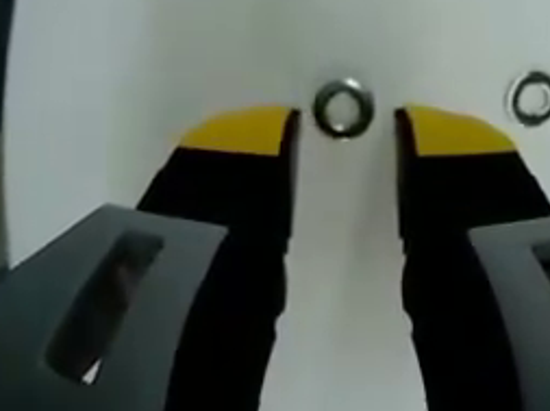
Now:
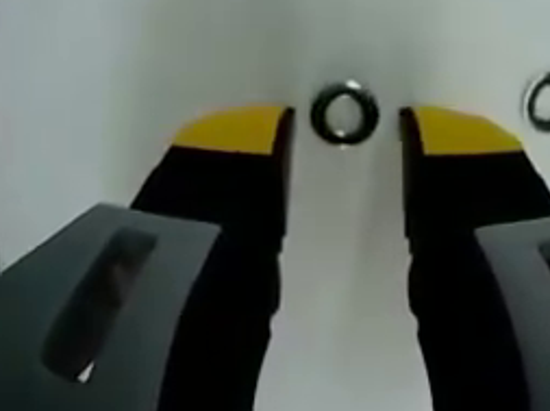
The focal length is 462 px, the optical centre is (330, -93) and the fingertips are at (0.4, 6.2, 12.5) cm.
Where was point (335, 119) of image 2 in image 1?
[334, 115]
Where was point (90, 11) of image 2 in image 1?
[103, 23]
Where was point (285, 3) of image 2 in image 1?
[288, 11]
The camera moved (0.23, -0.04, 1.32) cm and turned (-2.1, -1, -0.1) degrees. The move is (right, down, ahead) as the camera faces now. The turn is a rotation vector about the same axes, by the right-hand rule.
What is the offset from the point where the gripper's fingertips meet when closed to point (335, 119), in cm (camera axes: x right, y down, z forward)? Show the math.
In image 1: (334, 115)
Lens distortion: noticeable, but triangulation still works here
With the camera's turn undone = (334, 115) rotated by (2.1, 1, 0.1) degrees = (342, 95)
Shift in y = 95 − 119 = -24 px
Pixels from centre = 95 − (-93) = 188 px
Depth = (focal length × move down − pixels from centre × move ahead) / shift = (462 × (-0.04) − 188 × 1.32) / (-24) = (-18.48 − 248.16) / (-24) = -266.64 / (-24) = 11.1 cm
Right of the camera ≈ 0.1 cm
Down from the camera ≈ 5.5 cm
From the fingertips = (right, down, depth) − fingertips = (0.1, 5.5, 11.1) − (0.4, 6.2, 12.5) = (-0.3, -0.7, -1.4) cm
Is that point where the fingertips would close? yes
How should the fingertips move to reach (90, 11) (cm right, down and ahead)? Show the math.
In image 1: (103, 23)
Lens distortion: too large to triangulate
Depth by eye ≈ 13.2 cm
Right of the camera ≈ -7.7 cm
Down from the camera ≈ 3.4 cm
From the fingertips = (right, down, depth) − fingertips = (-7.7, 3.4, 13.2) − (0.4, 6.2, 12.5) = (-8.1, -2.8, 0.7) cm
Is that point where the fingertips would close? no
